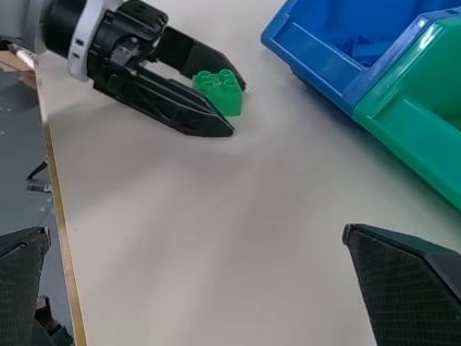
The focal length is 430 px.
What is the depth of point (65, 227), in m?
0.246
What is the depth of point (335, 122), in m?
0.301
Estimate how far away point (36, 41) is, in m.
0.295
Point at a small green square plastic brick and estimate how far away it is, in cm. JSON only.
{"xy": [220, 87], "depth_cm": 30.6}
